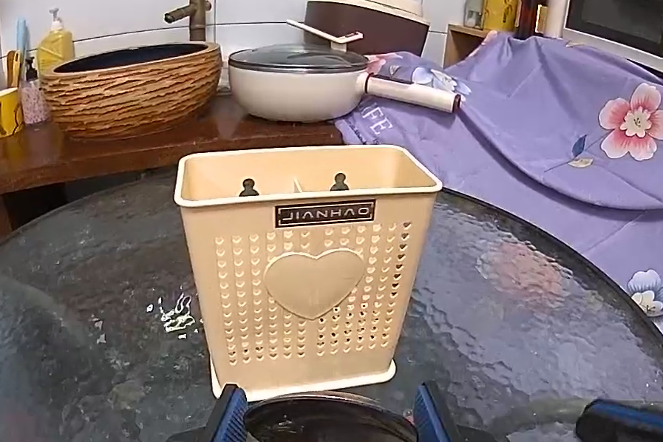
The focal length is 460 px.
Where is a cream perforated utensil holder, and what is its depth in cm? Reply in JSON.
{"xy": [308, 252], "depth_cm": 24.4}
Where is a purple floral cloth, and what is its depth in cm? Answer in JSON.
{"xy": [630, 163], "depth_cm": 67.4}
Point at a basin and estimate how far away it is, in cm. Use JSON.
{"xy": [134, 86], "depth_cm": 68.4}
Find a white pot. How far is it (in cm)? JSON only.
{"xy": [297, 82], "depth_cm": 75.9}
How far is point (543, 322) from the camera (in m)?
0.397
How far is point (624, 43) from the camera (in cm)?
75.0
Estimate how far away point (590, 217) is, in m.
0.700
